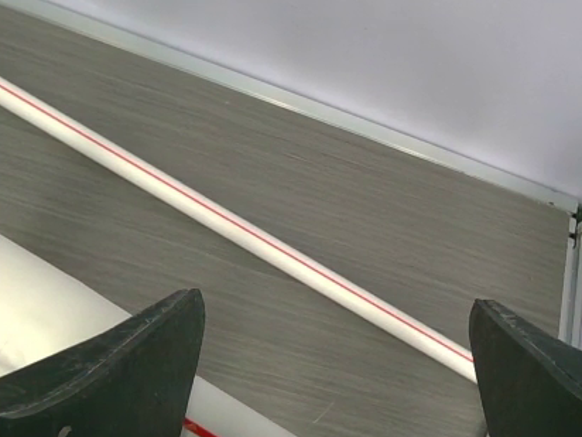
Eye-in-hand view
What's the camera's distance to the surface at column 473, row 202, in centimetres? Approximately 64.6 centimetres
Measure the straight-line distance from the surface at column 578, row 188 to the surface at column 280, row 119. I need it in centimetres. Approximately 38.3 centimetres
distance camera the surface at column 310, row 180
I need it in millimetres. Approximately 622 millimetres
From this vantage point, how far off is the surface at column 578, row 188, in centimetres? Approximately 67.1 centimetres
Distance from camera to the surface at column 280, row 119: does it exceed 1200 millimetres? Nope
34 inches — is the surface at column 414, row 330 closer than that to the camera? Yep
